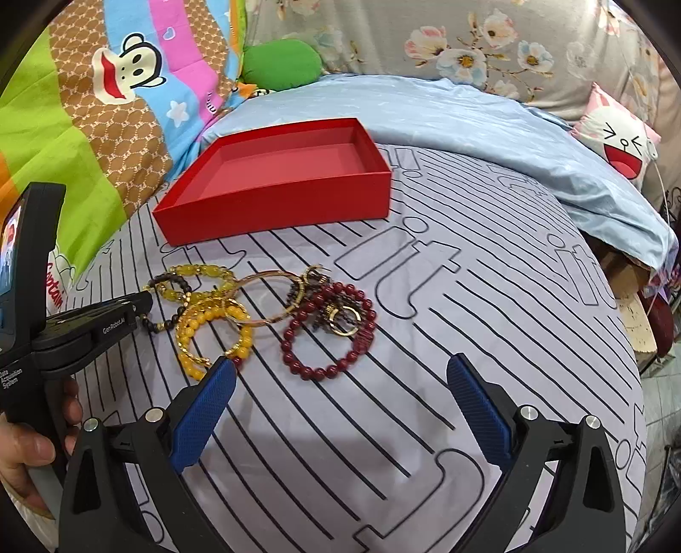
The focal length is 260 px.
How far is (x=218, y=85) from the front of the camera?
0.486 meters

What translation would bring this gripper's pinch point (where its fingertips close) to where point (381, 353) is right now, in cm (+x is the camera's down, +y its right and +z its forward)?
(0.6, 2.4, 3.4)

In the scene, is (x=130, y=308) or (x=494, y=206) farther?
(x=494, y=206)

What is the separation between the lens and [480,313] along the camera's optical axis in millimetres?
176

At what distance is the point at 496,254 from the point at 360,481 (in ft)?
0.708

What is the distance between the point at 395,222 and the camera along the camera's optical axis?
0.249m

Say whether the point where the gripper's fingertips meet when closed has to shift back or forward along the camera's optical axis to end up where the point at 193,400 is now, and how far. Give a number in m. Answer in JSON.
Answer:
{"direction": "back", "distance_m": 0.054}

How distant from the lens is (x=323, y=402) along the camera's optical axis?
0.145 meters

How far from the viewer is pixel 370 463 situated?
11.9 centimetres

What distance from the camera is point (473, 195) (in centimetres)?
28.4

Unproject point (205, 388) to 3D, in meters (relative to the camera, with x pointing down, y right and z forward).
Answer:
(0.038, -0.051, 0.084)

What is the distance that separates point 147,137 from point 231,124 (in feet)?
0.666

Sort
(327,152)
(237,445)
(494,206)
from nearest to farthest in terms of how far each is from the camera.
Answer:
(237,445) < (494,206) < (327,152)

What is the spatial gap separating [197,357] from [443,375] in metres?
0.161

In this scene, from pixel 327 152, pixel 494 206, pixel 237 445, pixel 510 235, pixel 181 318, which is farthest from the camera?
pixel 327 152

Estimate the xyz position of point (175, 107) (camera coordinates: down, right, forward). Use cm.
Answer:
(-36.1, -33.6, 36.0)

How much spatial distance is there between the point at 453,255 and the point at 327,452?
184 millimetres

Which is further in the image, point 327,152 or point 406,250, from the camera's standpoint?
point 327,152

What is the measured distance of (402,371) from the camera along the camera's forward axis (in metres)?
0.154

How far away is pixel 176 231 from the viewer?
23.3 cm

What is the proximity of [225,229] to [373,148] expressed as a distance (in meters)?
0.189

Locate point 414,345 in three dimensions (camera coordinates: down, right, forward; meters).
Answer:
(0.038, 0.048, 0.165)

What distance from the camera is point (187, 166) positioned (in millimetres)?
440

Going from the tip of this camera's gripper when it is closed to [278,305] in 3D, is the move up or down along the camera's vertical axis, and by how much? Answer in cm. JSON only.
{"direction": "up", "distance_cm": 2.2}

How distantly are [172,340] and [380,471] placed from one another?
174 mm

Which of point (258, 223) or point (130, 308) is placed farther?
point (258, 223)

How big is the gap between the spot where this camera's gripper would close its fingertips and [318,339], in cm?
4.7
